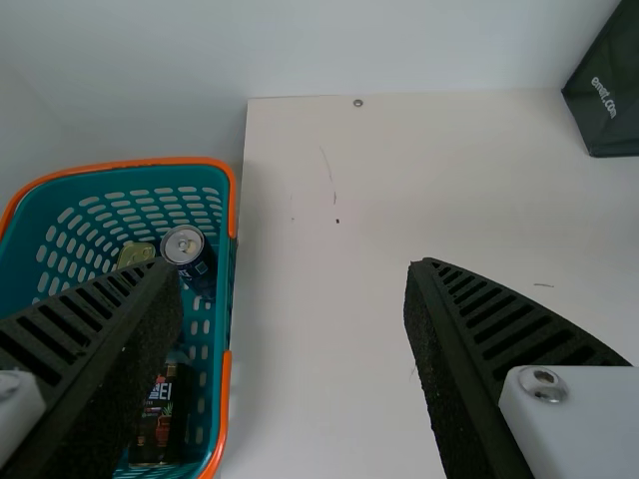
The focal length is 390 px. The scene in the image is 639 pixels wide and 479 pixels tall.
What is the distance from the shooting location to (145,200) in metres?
0.558

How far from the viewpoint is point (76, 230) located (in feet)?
1.793

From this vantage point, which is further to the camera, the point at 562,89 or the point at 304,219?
the point at 562,89

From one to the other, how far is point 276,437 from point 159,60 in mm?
511

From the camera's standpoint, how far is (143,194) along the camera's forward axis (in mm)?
548

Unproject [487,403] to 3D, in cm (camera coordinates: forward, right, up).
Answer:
(6.9, 3.0, -3.1)

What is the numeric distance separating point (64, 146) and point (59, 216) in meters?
0.202

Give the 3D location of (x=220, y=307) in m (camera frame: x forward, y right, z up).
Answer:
(0.390, -0.099, -0.075)

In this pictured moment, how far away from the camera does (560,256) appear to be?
473mm

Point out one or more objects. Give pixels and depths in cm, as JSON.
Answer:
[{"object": "basket", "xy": [225, 400], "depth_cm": 35.1}, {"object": "dark bottle", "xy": [160, 423], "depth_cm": 46.8}]

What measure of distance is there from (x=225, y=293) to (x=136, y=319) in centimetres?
31.8

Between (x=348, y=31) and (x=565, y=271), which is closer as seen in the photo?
(x=565, y=271)

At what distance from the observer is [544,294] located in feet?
1.485

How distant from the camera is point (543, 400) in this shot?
63 mm

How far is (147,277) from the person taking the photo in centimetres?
10.6

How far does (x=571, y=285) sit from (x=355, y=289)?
10.04 inches

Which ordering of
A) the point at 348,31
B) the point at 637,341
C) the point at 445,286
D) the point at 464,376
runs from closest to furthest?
the point at 464,376
the point at 445,286
the point at 637,341
the point at 348,31

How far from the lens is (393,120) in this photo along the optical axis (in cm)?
58.0
